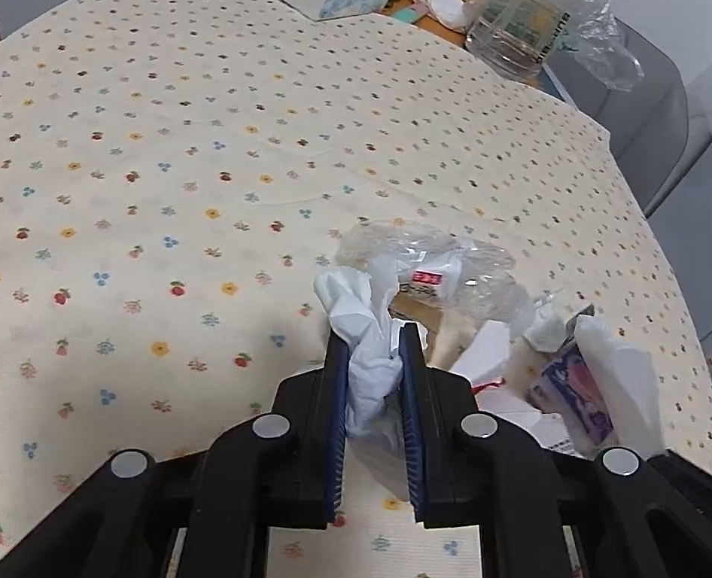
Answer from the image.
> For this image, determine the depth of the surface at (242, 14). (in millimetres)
~412 mm.
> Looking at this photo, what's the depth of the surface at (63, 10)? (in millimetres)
~302 mm.
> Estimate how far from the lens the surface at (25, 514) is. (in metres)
~0.124 m.
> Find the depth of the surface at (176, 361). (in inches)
~7.5 in.
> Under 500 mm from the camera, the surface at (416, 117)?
Yes.
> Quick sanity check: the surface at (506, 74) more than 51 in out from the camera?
No.
